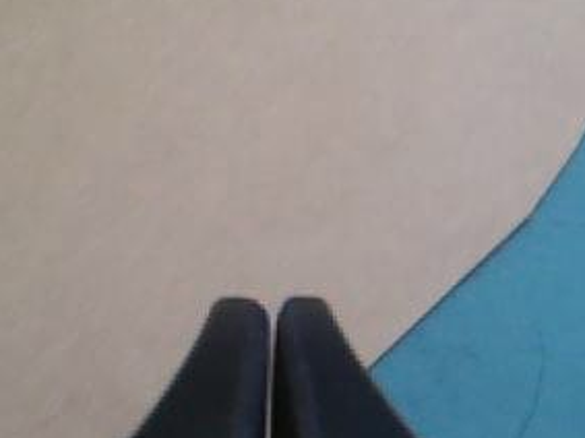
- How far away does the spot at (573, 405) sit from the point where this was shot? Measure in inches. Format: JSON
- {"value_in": 10.6}
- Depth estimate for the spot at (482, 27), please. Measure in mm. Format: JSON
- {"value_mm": 301}
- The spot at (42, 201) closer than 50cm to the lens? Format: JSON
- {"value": true}
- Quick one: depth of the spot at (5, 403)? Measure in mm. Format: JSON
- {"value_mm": 257}
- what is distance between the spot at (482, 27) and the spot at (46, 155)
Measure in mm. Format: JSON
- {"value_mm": 132}
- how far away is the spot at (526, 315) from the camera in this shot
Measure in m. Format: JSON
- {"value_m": 0.276}
